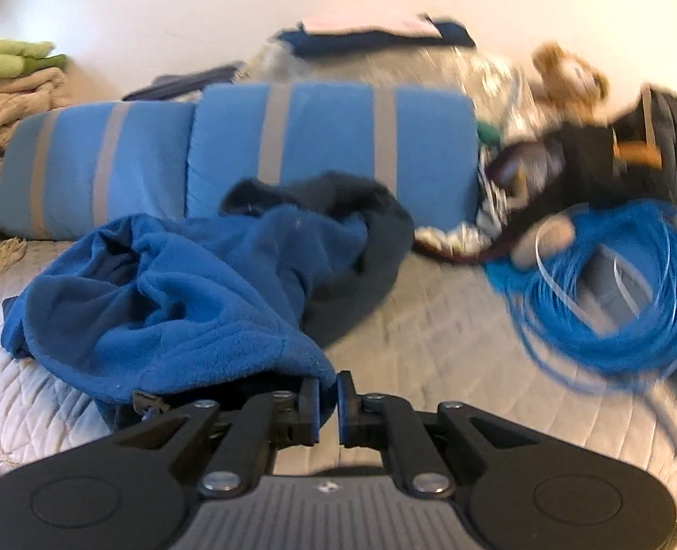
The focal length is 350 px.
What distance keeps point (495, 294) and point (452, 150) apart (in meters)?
0.314

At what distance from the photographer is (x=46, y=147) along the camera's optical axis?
0.614 metres

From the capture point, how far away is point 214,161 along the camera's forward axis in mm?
674

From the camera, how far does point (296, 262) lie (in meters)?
0.403

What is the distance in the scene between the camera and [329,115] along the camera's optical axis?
659 mm

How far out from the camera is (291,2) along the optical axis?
32.86 inches

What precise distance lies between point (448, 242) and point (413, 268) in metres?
0.095

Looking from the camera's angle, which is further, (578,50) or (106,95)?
(106,95)

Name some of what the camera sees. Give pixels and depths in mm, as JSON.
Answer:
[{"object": "teddy bear", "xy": [565, 76], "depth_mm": 725}]

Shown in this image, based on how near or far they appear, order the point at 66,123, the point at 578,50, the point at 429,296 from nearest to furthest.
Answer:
1. the point at 429,296
2. the point at 66,123
3. the point at 578,50

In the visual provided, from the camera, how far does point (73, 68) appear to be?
2.877 ft

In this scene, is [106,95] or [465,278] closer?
[465,278]

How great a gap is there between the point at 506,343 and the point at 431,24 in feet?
2.460

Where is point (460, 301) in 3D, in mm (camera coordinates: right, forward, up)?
(177, 494, -38)

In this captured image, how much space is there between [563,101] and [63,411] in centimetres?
121.7

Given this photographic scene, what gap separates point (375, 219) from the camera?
54.0 centimetres

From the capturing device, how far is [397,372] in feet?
1.136

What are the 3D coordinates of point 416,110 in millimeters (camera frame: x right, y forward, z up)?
(160, 657, 336)
